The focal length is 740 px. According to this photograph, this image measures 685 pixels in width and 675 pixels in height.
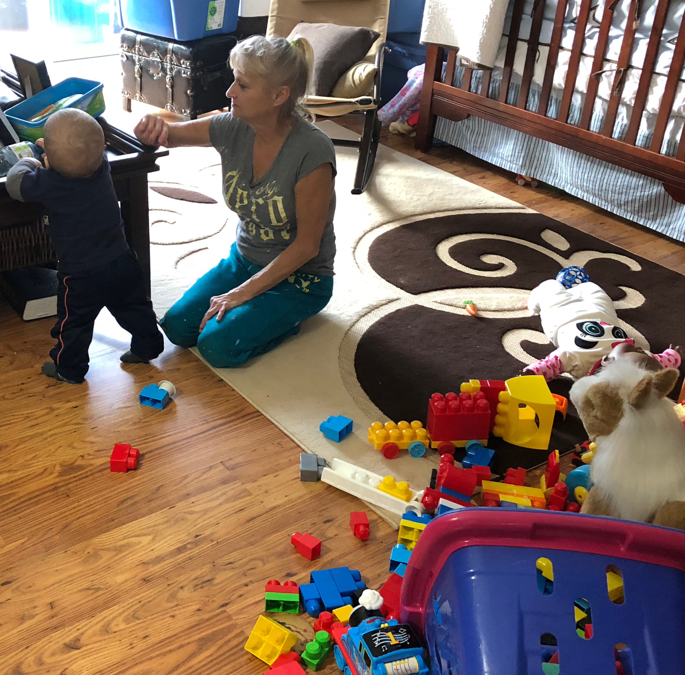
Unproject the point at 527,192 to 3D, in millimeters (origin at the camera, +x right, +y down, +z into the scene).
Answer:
(770, -604, 3080)

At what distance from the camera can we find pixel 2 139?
5.66ft

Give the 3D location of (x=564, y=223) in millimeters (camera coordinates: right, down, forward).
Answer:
(843, -432, 2807)

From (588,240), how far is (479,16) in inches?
39.4

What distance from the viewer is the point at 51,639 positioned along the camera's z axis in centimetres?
120

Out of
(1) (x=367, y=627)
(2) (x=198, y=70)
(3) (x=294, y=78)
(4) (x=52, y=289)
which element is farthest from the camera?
(2) (x=198, y=70)

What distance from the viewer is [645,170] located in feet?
8.59

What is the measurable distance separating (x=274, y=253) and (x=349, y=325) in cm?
30

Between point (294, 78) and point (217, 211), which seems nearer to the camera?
point (294, 78)

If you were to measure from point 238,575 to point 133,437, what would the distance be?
457mm

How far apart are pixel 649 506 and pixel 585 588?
31 cm

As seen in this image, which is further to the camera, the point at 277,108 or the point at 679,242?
the point at 679,242

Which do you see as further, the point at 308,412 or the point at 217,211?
the point at 217,211

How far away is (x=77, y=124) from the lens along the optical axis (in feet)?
5.03

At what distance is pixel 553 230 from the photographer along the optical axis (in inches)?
108

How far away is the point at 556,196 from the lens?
3.06m

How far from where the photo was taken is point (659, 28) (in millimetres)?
2461

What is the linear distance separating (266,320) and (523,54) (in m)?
1.77

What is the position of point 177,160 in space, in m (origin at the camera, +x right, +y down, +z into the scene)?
(-0.69, -0.74, 3.10)

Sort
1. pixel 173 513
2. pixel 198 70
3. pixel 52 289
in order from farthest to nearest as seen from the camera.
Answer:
pixel 198 70, pixel 52 289, pixel 173 513

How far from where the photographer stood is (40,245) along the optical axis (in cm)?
184

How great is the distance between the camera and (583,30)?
2691 millimetres

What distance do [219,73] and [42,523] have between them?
277 cm
